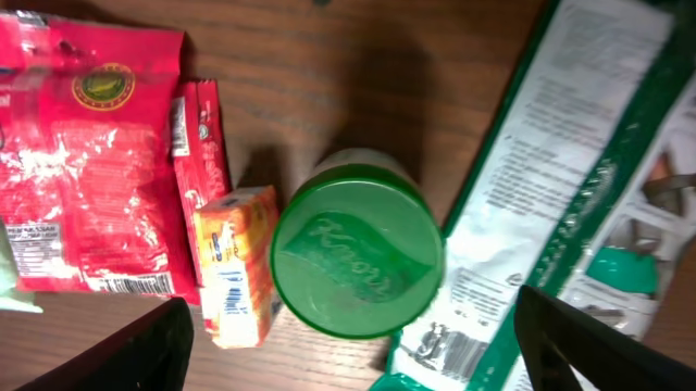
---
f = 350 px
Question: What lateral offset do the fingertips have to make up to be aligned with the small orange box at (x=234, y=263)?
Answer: 2.1 inches left

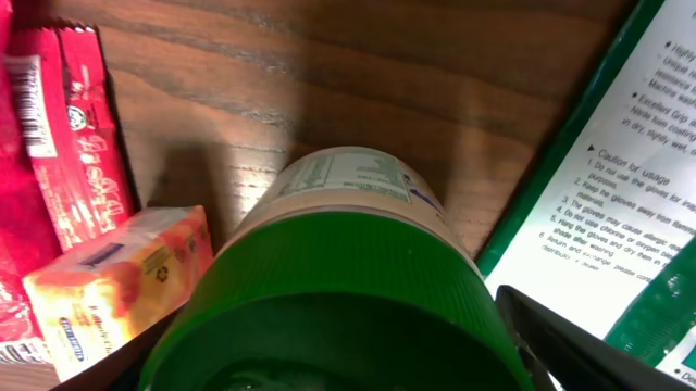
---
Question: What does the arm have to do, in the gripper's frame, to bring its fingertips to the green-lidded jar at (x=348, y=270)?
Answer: 0.0 inches right, 1.5 inches up and 1.1 inches back

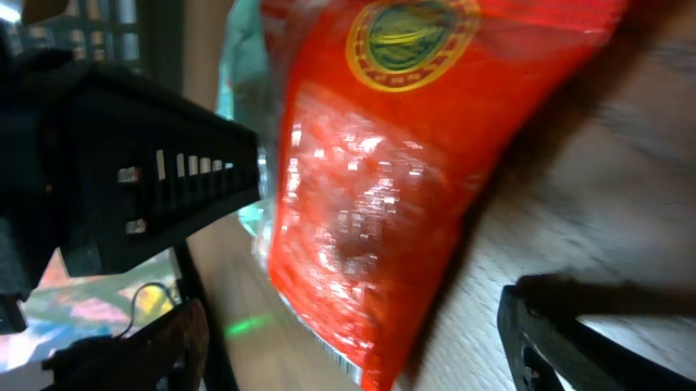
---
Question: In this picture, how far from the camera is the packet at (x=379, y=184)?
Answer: 3.4 inches

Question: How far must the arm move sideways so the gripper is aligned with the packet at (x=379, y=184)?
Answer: 0.3 inches right

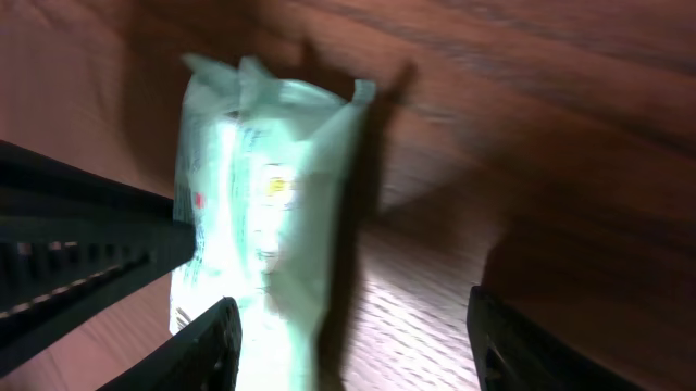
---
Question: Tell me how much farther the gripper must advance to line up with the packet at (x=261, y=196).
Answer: 0.9 inches

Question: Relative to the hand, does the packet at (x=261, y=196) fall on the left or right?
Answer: Left

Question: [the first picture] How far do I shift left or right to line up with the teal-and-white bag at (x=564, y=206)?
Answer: 4.7 inches right

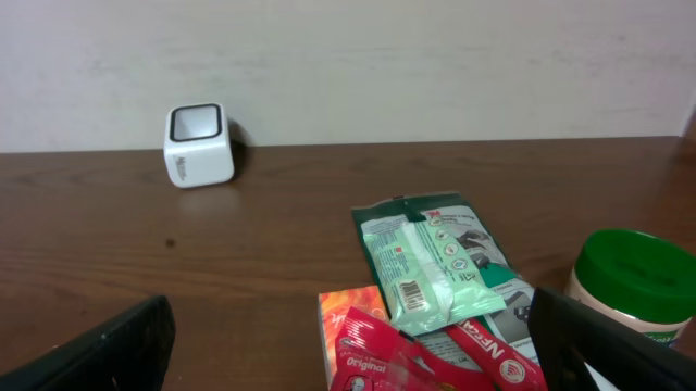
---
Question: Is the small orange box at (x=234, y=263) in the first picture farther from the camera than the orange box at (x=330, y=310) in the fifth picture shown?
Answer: No

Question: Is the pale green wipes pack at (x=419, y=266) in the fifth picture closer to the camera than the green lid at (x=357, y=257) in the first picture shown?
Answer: No

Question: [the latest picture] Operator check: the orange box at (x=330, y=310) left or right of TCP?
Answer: Left

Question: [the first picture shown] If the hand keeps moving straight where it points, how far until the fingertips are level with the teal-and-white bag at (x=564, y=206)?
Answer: 3.9 inches

